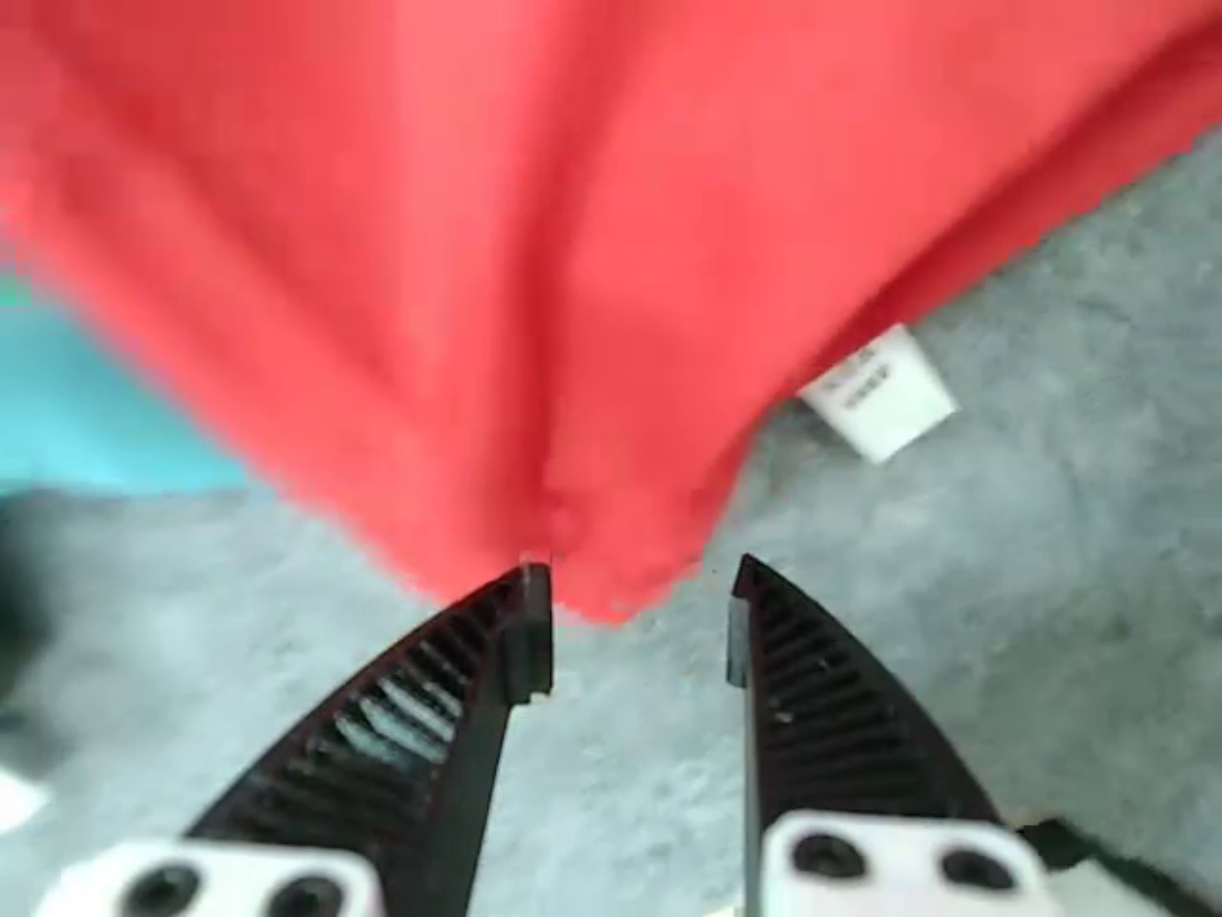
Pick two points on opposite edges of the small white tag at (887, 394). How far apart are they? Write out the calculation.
True size ~ 1.7 cm
Endpoints: (834, 430), (931, 365)
Size in pixels = sqrt((931 - 834)**2 + (430 - 365)**2) = 117 px
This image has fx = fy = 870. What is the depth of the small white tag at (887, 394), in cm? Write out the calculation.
Distance = focal length * true size / size in pixels = 870 * 1.7 / 117 = 12.6 cm
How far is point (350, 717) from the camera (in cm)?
9.4
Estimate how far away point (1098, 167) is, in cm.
11.6
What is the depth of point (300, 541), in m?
0.148
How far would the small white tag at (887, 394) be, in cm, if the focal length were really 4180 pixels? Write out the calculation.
Distance = focal length * true size / size in pixels = 4180 * 1.7 / 117 = 60.7 cm
